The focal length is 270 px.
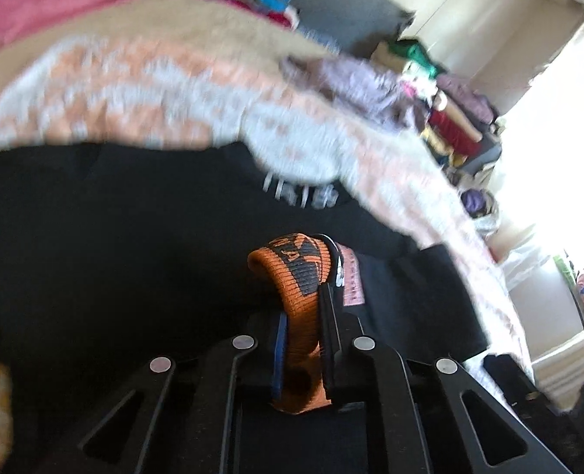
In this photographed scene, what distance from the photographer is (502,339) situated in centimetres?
35.0

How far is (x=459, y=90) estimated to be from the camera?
54.47 inches

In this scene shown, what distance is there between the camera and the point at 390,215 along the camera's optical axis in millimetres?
375

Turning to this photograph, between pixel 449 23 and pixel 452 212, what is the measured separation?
217.8cm

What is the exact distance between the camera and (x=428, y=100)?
1356 millimetres

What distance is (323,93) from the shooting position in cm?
56.0

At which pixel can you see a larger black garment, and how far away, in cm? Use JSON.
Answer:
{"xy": [107, 232], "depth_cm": 13.5}

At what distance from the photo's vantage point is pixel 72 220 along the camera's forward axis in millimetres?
123

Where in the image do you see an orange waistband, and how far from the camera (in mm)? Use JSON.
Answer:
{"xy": [298, 294], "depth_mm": 109}

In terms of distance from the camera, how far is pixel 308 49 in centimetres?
98.0

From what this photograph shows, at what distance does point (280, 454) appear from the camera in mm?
115

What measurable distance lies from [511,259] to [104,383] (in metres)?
1.801

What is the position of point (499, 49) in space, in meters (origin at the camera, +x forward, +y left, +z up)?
(1.504, -2.001, 1.815)

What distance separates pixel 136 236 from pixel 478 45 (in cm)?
289.3

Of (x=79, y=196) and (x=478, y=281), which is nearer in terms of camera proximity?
(x=79, y=196)

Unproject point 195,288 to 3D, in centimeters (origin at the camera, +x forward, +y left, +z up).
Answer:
(15.4, 5.9, -3.2)

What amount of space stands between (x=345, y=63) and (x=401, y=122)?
250 mm

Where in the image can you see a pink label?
(352, 283)

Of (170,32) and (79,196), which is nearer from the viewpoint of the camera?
(79,196)

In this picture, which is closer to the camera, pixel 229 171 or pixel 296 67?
pixel 229 171
